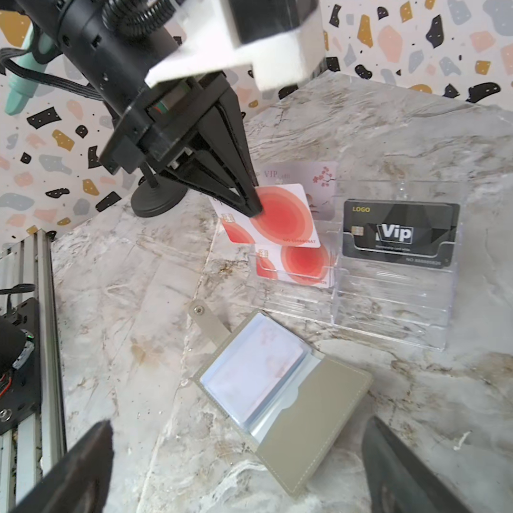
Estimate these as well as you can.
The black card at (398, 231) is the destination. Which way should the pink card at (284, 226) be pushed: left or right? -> right
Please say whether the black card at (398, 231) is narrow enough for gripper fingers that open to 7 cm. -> yes
